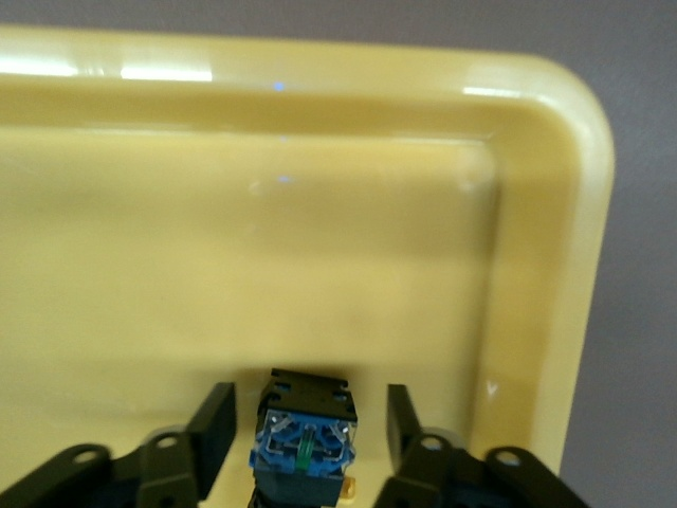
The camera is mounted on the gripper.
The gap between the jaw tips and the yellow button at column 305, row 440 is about 2.1 cm.
